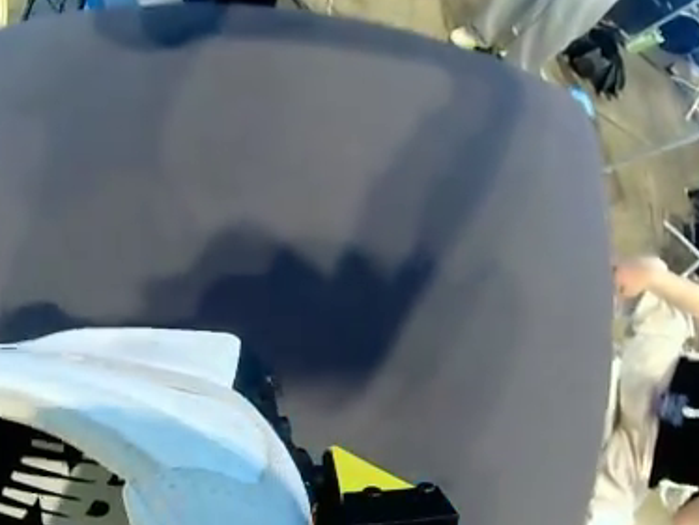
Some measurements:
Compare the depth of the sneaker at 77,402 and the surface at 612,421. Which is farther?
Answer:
the surface at 612,421
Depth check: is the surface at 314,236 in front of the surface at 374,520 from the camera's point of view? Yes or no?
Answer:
no
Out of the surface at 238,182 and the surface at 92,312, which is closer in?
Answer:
the surface at 92,312
